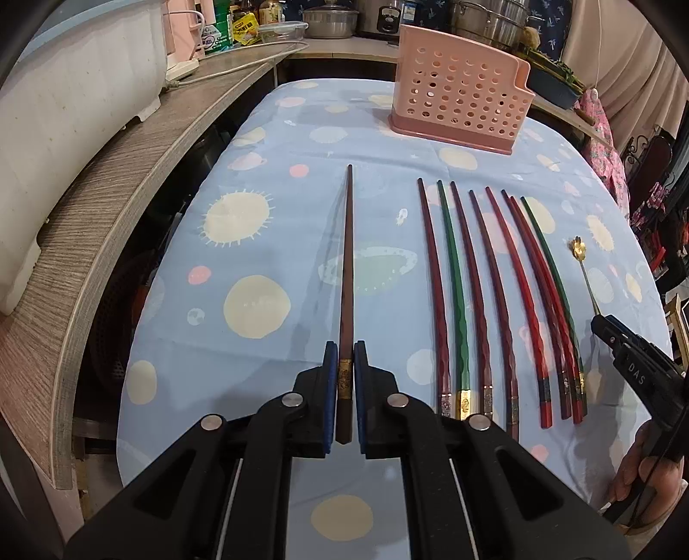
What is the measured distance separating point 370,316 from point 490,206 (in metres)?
0.176

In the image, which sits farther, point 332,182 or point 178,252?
point 332,182

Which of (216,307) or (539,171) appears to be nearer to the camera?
(216,307)

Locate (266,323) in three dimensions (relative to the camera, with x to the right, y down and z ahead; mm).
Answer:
(-52, 29, 170)

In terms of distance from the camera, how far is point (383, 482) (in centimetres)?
12.0

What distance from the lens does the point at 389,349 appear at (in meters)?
0.164

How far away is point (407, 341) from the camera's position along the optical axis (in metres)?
0.167

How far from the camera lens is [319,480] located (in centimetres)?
12.0

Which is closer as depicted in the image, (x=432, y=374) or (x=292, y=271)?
(x=432, y=374)

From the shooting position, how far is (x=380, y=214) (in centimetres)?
22.1

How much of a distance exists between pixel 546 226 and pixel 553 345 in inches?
5.61

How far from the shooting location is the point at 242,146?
0.276 meters

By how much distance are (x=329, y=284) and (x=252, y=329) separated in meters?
0.062

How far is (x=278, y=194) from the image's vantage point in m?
0.231

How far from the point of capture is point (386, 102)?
0.354m

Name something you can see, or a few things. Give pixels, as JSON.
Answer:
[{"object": "dark brown wooden chopstick", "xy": [346, 275]}]

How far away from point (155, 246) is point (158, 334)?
0.357m

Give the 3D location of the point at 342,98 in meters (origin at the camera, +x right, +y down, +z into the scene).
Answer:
(-0.004, -0.291, 0.355)
